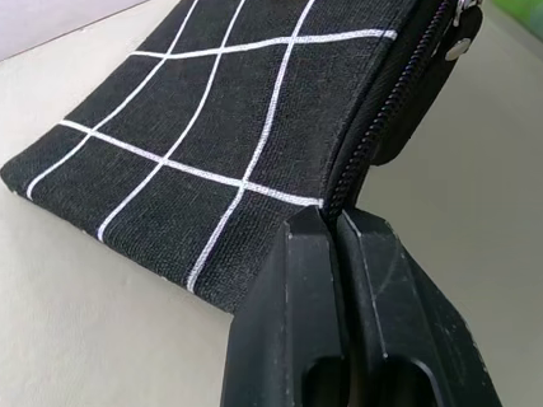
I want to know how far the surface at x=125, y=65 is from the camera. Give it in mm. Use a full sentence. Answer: The surface at x=125, y=65 is at a depth of 192 millimetres.
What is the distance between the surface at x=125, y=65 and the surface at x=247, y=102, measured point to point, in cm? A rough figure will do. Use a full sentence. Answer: Between the surface at x=125, y=65 and the surface at x=247, y=102, the distance is 8 centimetres.
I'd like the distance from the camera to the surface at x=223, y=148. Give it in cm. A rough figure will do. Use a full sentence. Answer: The camera sees the surface at x=223, y=148 at a depth of 14 centimetres.
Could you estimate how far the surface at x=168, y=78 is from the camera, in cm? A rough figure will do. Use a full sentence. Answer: The z-distance from the camera to the surface at x=168, y=78 is 18 centimetres.
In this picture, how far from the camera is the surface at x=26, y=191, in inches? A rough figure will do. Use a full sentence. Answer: From the lens, the surface at x=26, y=191 is about 6 inches away.
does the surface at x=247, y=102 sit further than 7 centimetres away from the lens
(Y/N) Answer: Y.
